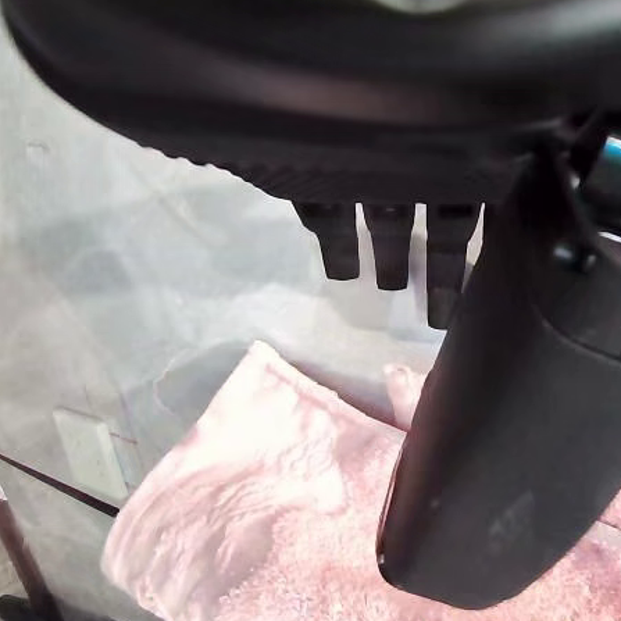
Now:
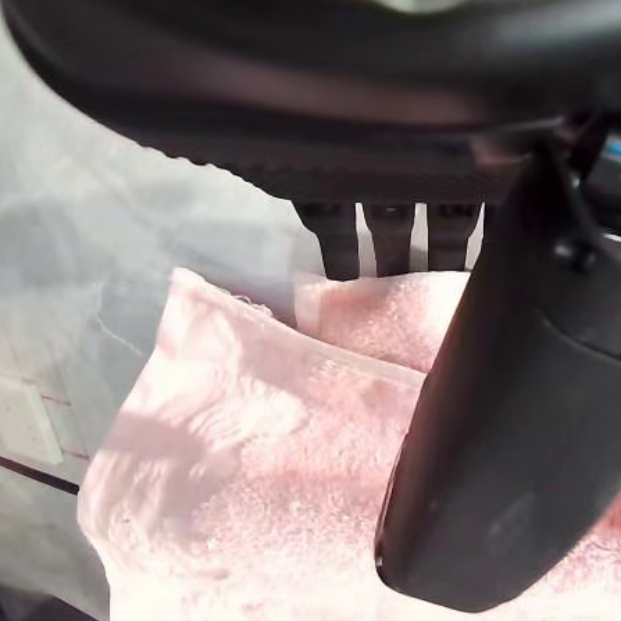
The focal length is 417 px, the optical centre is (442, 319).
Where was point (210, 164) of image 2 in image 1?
on the gripper
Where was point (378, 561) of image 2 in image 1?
on the gripper
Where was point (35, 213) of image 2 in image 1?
out of view
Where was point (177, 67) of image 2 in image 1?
on the gripper
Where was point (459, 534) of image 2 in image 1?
on the gripper
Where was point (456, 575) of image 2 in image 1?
on the gripper
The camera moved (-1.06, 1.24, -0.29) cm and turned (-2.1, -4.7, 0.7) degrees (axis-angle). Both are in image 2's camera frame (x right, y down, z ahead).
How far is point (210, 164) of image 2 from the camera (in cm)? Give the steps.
In image 1: it moves with the camera, so can't triangulate
Depth ≈ 4.7 cm
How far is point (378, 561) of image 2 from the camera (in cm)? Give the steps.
In image 1: it moves with the camera, so can't triangulate
Depth ≈ 6.6 cm
